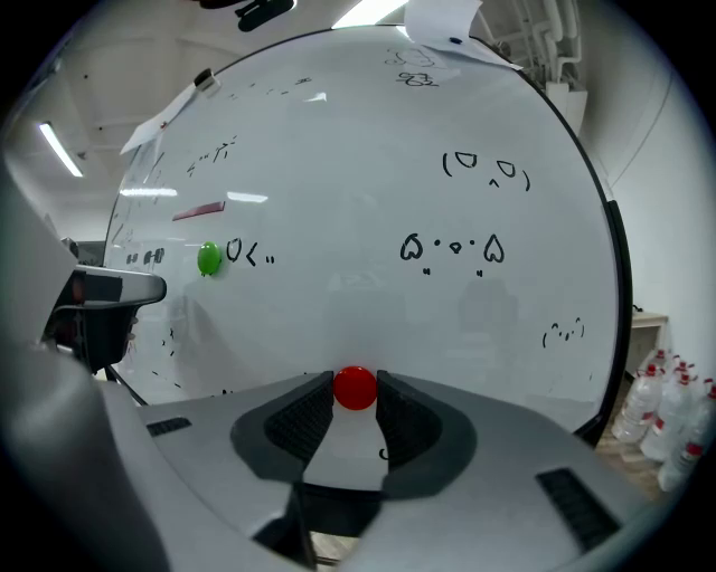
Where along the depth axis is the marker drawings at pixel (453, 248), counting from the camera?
106 mm.
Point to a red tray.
Not in the image.
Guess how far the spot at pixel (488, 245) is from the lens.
103 mm.
